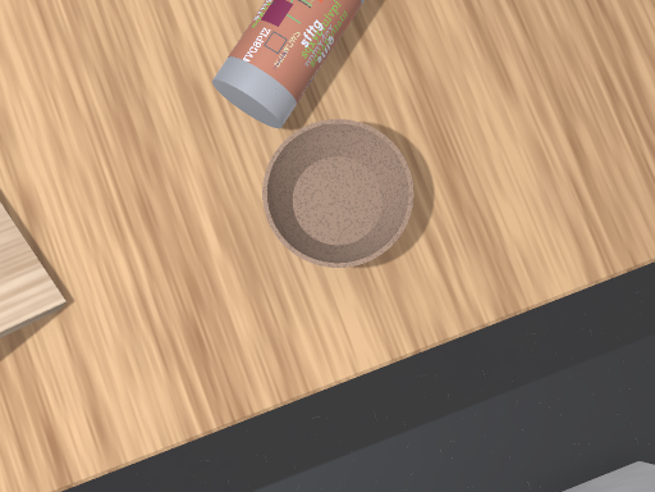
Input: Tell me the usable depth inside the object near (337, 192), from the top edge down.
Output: approximately 2 centimeters
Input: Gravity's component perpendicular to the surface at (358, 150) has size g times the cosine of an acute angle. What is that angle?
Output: approximately 57°
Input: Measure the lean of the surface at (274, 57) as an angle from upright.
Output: approximately 81°
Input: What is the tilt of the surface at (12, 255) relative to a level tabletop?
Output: approximately 40°
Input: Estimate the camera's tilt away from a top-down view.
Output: approximately 8°
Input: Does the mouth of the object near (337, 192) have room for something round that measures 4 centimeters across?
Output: yes
